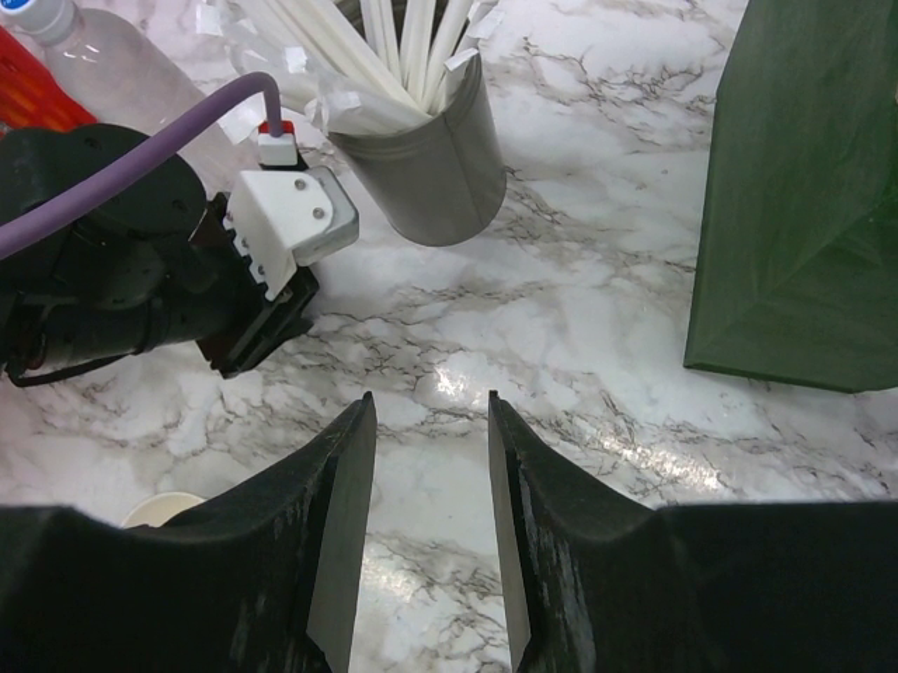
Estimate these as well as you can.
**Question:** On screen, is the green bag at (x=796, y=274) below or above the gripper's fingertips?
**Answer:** above

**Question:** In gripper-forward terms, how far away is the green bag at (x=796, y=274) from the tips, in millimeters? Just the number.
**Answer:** 61

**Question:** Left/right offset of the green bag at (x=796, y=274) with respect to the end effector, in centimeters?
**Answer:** right 12.9

